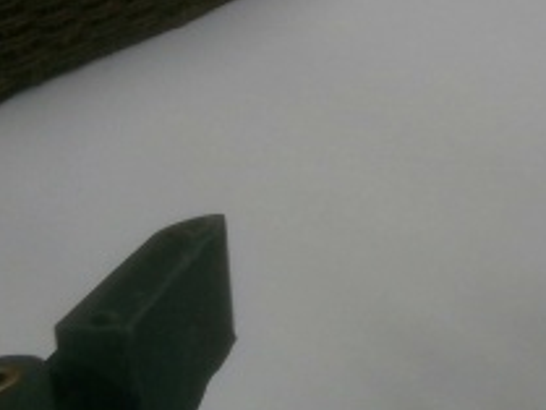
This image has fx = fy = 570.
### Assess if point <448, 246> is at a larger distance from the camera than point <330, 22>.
Nope

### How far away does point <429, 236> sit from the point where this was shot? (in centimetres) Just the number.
23.9

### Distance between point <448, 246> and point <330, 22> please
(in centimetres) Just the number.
21.5

